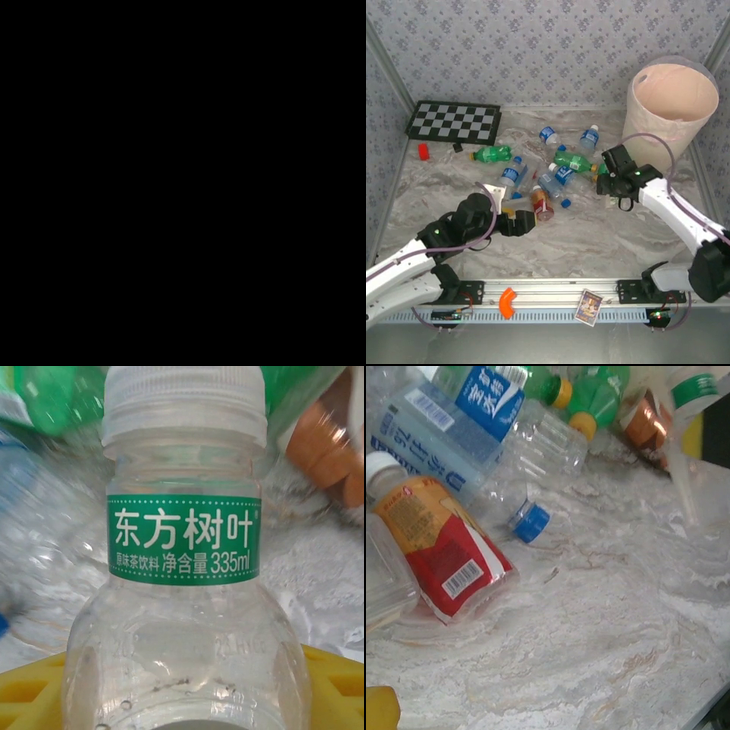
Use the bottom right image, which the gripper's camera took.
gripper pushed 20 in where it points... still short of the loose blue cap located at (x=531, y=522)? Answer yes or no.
no
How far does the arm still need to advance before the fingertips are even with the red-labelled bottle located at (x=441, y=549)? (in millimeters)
126 mm
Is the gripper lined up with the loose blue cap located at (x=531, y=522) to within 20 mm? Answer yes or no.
no
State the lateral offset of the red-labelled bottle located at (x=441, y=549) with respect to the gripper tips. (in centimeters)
left by 7.7 cm
